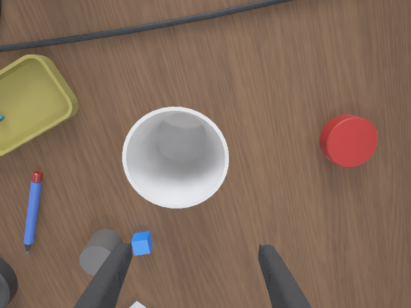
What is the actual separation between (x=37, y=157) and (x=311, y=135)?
1.022 feet

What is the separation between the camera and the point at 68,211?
34.2 centimetres

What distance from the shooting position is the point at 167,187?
0.273 meters

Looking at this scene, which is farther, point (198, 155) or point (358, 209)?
point (358, 209)

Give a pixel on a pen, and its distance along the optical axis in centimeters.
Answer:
(33, 208), 33.0 centimeters

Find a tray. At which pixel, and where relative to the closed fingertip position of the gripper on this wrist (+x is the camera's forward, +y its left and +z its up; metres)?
[32,100], offset (0.148, 0.178, 0.109)

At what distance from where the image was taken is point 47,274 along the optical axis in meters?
0.366

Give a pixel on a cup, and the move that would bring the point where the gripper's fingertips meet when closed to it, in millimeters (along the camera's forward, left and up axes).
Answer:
[175, 157], offset (168, 29, 48)

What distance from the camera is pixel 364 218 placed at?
1.170 ft

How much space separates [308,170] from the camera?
0.337 metres

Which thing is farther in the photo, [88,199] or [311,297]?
[311,297]

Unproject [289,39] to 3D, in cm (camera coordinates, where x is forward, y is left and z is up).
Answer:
(29.6, -8.7, 11.9)

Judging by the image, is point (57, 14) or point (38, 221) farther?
point (38, 221)

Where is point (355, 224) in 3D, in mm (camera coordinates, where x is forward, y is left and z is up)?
(359, -189, -88)

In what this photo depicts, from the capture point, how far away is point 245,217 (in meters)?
0.352

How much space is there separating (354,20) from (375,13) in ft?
0.072

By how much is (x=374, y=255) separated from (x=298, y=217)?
0.395ft

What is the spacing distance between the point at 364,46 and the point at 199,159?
21.2 centimetres

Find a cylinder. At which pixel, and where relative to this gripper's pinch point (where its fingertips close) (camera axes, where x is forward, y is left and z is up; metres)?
[98,249], offset (0.162, 0.114, -0.054)

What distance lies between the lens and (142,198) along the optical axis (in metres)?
0.341

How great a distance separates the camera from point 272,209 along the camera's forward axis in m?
0.350

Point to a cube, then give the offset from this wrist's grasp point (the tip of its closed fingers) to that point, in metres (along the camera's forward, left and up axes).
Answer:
[141, 243], offset (0.181, 0.070, -0.053)
